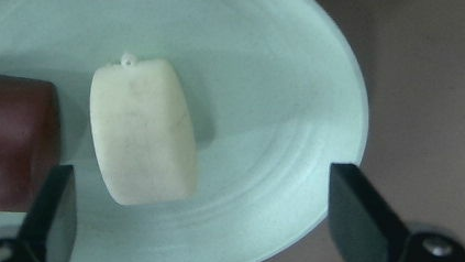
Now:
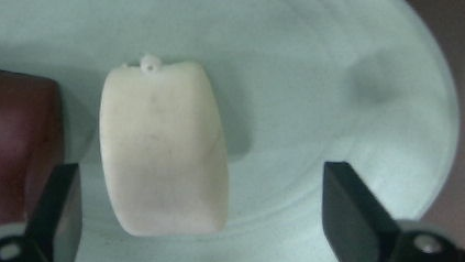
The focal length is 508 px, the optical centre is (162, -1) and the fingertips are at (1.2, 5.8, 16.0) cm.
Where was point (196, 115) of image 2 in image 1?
[165, 96]
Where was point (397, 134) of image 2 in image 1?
[328, 112]
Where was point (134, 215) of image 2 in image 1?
[120, 181]
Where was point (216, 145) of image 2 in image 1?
[182, 120]
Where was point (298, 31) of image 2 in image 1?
[243, 30]
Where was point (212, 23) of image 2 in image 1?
[176, 27]
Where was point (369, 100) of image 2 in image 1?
[305, 86]
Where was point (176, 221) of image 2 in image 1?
[154, 185]
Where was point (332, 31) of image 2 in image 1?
[268, 29]
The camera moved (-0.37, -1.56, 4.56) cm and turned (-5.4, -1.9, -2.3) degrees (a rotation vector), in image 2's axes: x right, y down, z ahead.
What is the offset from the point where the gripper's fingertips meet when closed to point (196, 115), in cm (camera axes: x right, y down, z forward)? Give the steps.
Same point in image 1: (165, 96)
Lens distortion: small
Corrected for the turn = (165, 96) rotated by (5.4, 1.9, 2.3) degrees = (179, 48)
Disparity in y = 48 − 115 = -67 px
Pixels from centre = 48 − (-1) = 49 px
Depth = (focal length × move down − pixels from centre × move ahead) / disparity = (508 × (-1.56) − 49 × 4.56) / (-67) = (-792.48 − 223.44) / (-67) = -1015.92 / (-67) = 15.2 cm
Right of the camera = (x − centre x) × depth / focal length = (196 − 162) × 15.2 / 508 = 1.0 cm
Down from the camera = (y − centre y) × depth / focal length = (115 − (-1)) × 15.2 / 508 = 3.5 cm
Offset = (right, down, depth) − fingertips = (1.0, 3.5, 15.2) − (1.2, 5.8, 16.0) = (-0.2, -2.3, -0.8) cm
Between the fingers? no
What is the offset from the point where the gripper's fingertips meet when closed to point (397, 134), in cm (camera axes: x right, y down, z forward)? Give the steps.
Same point in image 1: (328, 112)
Lens distortion: small
Corrected for the turn = (328, 112) rotated by (5.4, 1.9, 2.3) degrees = (340, 70)
Disparity in y = 70 − 134 = -64 px
Pixels from centre = 70 − (-1) = 71 px
Depth = (focal length × move down − pixels from centre × move ahead) / disparity = (508 × (-1.56) − 71 × 4.56) / (-64) = (-792.48 − 323.76) / (-64) = -1116.24 / (-64) = 17.4 cm
Right of the camera = (x − centre x) × depth / focal length = (397 − 162) × 17.4 / 508 = 8.0 cm
Down from the camera = (y − centre y) × depth / focal length = (134 − (-1)) × 17.4 / 508 = 4.6 cm
Offset = (right, down, depth) − fingertips = (8.0, 4.6, 17.4) − (1.2, 5.8, 16.0) = (6.8, -1.2, 1.4) cm
Between the fingers? no
